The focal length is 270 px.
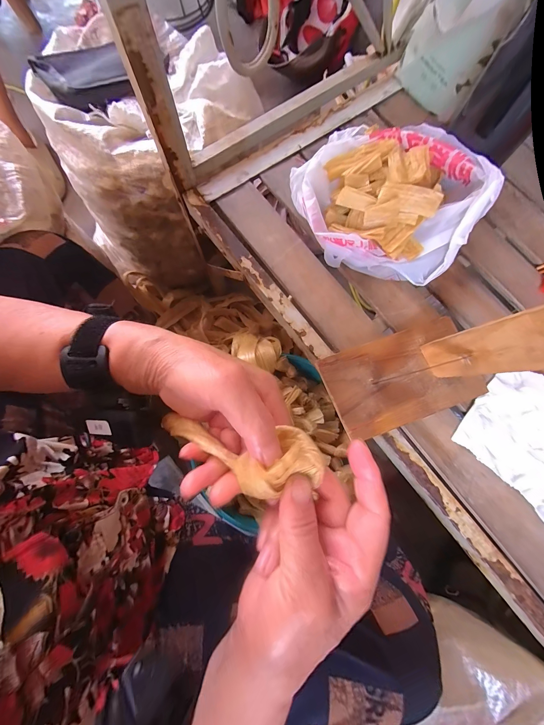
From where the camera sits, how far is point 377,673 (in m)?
0.224

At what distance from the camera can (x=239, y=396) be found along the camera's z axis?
151 mm

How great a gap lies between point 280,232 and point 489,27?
12.38 inches

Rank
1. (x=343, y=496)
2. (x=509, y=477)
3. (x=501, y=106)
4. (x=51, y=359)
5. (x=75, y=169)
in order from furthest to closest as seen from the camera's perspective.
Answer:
(x=75, y=169) > (x=509, y=477) > (x=501, y=106) > (x=51, y=359) > (x=343, y=496)

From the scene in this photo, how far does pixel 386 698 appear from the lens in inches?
8.61

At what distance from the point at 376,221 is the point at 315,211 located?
0.072 meters

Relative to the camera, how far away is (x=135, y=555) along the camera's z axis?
27.9 cm

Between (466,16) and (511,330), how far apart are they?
34.3cm

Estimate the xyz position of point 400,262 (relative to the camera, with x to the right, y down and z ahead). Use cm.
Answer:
(15.1, -11.8, 32.0)

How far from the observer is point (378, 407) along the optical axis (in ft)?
1.011

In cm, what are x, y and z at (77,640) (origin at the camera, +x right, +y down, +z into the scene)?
(-12.9, 18.3, 18.0)

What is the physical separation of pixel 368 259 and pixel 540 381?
0.248m

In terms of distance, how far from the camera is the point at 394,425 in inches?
12.03

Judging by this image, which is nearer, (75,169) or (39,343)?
(39,343)

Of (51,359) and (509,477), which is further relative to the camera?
(509,477)

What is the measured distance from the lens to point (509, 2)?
283mm

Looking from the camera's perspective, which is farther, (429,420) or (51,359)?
(429,420)

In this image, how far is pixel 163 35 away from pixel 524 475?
3.109 ft

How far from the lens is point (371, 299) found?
0.347m

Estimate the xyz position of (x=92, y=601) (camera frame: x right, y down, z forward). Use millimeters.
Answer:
(-132, 175, 200)

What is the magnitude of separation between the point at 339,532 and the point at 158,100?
41.7 cm

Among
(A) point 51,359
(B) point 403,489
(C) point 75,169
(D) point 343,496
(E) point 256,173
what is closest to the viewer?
(D) point 343,496

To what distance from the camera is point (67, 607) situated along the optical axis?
18.6 centimetres
